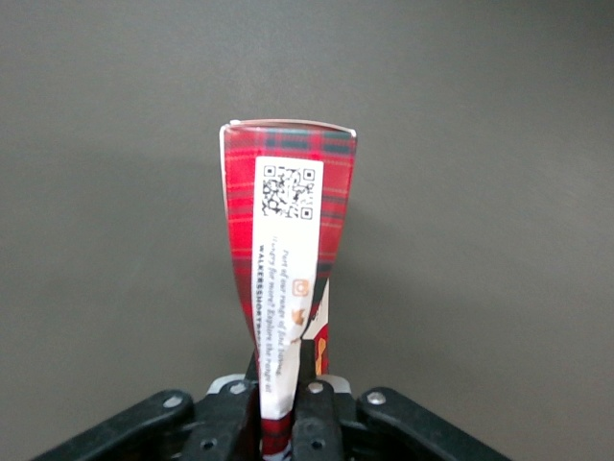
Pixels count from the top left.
what depth is the spot at pixel 521,290 at
[cm] No need to be exact.
28 cm

dist the spot at pixel 467,265 to the spot at pixel 352,271, in cm? No need to be exact.
9 cm

What's the straight distance from the spot at pixel 394,207 over to the spot at pixel 211,140, in cm? No need to be exact.
14 cm

distance from the spot at pixel 224,248 to the spot at pixel 205,296, in cm? No need to be exact.
4 cm

Depth of the spot at pixel 467,265 from the viewer, in cm? No need to be exact.
28 cm

Tell me the distance from the viewpoint to the spot at pixel 352,271. [cm] No need to be exact.
28 cm

